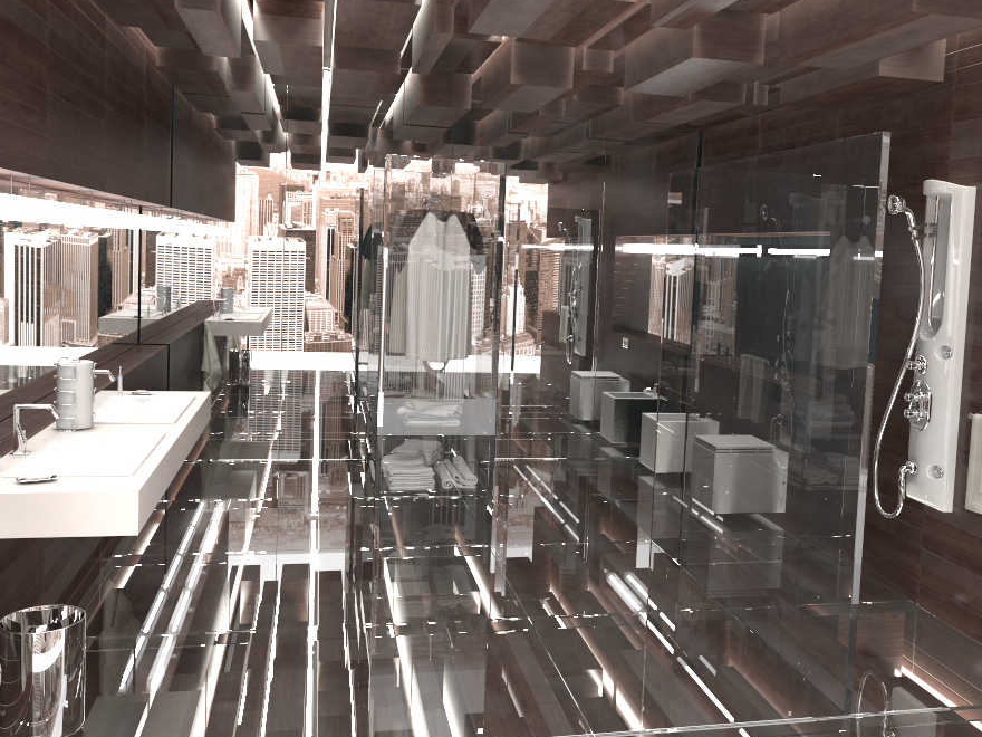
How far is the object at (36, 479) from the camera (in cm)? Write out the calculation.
Endpoints: (16, 481), (57, 478)
Actual size ≈ 12.0 cm
Size in the image = √((57 - 16)² + (481 - 478)²) = 41 px
Focal length ≈ 990 px
Depth = focal length · actual size / size in the image = 990 · 12.0 / 41 = 289.8 cm
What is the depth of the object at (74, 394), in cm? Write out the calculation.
Endpoints: (74, 360), (73, 429)
Actual size ≈ 25.9 cm
Size in the image = √((74 - 73)² + (429 - 360)²) = 69 px
Depth = focal length · actual size / size in the image = 990 · 25.9 / 69 = 371.6 cm
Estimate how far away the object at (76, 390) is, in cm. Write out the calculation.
Endpoints: (75, 360), (74, 430)
Actual size ≈ 26.1 cm
Size in the image = √((75 - 74)² + (430 - 360)²) = 70 px
Depth = focal length · actual size / size in the image = 990 · 26.1 / 70 = 369.1 cm
